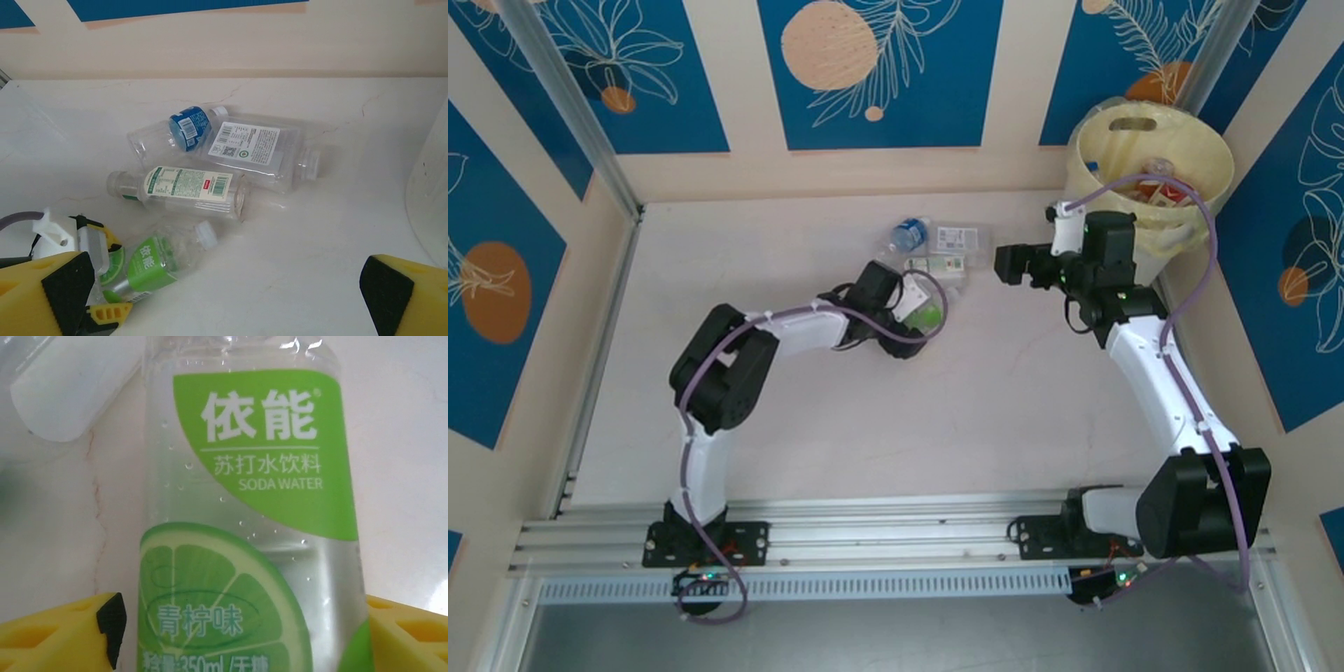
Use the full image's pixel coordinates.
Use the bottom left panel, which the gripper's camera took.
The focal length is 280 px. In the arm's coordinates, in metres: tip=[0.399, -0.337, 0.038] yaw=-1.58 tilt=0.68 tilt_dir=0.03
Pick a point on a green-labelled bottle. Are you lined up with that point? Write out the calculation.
Green-labelled bottle: pixel (251, 511)
Going straight down, the gripper lands at: (228, 606)
Error right in the picture ≈ 0.007 m
Error up in the picture ≈ 0.026 m
Picture right, in the arm's axes = (cos(yaw), sin(yaw)) = (cos(-1.58), sin(-1.58)) = (-0.009, -1.000)
Picture up, in the arm's axes = (-sin(yaw), cos(yaw)) = (1.000, -0.009)
Move = error right × picture right + error up × picture up = 0.007 × (-0.009, -1.000) + 0.026 × (1.000, -0.009) = (0.026, -0.007) m
Goal = tip + move = (0.399, -0.337) + (0.026, -0.007) = (0.425, -0.344) m
Length of the move = √(0.026² + (-0.007)²) = 0.027 m
Lined up (within 0.02 m)? 0.027 ≥ 0.02, so no
